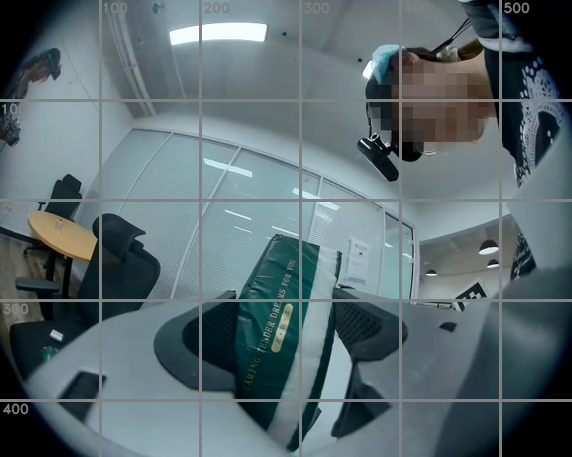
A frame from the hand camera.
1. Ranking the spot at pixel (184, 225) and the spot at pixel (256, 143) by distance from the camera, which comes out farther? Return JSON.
{"result": "spot at pixel (256, 143)"}
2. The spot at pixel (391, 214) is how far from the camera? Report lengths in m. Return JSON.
{"result_m": 1.76}
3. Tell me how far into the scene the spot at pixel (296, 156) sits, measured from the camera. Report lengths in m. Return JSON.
{"result_m": 1.62}
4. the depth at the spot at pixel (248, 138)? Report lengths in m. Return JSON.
{"result_m": 1.55}
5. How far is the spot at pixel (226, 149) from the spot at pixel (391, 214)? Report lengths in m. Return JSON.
{"result_m": 2.52}
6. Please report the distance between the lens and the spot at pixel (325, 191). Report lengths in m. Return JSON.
{"result_m": 1.57}
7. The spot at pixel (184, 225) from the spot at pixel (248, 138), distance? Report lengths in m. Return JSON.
{"result_m": 1.32}
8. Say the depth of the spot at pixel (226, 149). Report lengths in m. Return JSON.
{"result_m": 1.43}
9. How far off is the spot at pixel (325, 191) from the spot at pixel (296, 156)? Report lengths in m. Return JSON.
{"result_m": 0.60}
